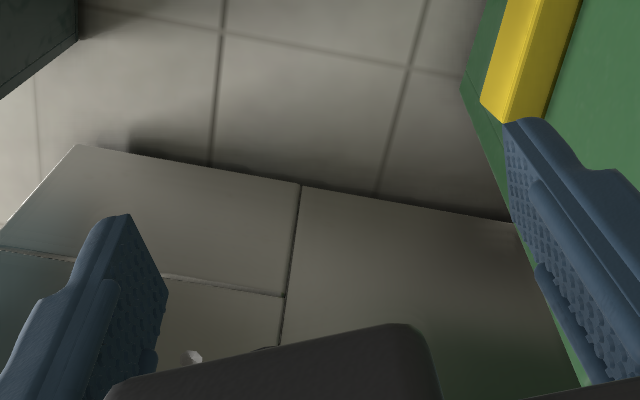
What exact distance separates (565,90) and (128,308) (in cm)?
31.2

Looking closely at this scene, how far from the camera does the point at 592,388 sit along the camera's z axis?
0.228 feet

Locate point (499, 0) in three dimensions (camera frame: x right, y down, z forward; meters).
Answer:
(0.159, -0.177, 0.538)

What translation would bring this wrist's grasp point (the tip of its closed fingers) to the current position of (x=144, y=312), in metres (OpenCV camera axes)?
(-0.044, 0.024, -0.009)

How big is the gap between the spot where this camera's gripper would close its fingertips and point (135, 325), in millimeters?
54

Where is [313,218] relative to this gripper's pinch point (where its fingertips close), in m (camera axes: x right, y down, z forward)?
(-0.008, 0.016, 0.478)

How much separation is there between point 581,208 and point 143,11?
1.945 feet

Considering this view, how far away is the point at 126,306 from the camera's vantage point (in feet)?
0.462

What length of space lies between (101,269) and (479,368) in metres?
0.418

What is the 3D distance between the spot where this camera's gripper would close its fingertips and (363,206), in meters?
0.519

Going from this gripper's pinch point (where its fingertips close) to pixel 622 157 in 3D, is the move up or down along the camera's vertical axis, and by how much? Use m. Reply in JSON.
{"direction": "up", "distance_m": 0.024}

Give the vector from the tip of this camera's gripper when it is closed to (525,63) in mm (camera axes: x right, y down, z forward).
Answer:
(126, -88, 217)

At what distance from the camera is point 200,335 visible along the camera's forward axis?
1.538ft

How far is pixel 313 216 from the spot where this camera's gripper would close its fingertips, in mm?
482

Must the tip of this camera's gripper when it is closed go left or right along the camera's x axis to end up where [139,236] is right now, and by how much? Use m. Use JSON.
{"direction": "left", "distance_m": 0.048}

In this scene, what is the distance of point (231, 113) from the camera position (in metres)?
0.677

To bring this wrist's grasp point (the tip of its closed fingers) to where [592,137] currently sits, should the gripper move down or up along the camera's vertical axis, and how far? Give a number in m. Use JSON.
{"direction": "up", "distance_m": 0.037}

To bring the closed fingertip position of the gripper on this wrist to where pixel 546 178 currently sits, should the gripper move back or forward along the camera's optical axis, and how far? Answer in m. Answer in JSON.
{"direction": "back", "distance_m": 0.035}

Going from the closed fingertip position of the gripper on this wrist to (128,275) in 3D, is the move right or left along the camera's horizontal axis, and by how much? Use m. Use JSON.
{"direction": "left", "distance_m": 0.047}

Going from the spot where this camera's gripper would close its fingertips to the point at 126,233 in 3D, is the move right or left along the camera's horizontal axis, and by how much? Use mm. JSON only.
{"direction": "left", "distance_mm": 49}
